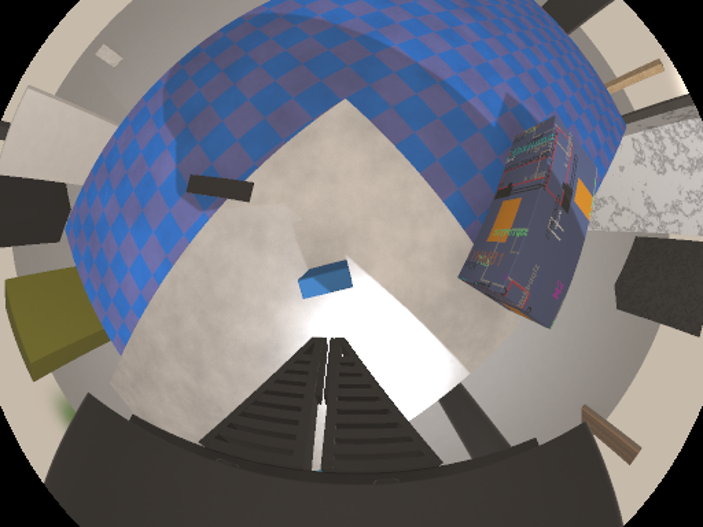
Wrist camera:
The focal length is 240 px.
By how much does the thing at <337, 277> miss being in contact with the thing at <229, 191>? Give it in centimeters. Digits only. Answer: 8.3
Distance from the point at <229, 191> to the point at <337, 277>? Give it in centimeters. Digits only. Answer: 13.6
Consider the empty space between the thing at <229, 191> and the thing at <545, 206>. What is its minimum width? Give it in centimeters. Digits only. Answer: 20.8
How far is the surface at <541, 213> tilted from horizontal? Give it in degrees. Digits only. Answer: 2
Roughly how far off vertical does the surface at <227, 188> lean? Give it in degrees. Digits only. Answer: 90
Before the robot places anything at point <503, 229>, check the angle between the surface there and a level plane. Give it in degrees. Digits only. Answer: 90
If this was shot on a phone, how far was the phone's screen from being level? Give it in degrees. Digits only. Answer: 7
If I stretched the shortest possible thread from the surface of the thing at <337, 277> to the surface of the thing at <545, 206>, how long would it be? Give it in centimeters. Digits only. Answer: 10.3
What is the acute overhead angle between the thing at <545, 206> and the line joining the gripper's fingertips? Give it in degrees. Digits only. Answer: 62
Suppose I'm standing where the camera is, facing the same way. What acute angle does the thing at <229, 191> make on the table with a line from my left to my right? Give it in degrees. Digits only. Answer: 13
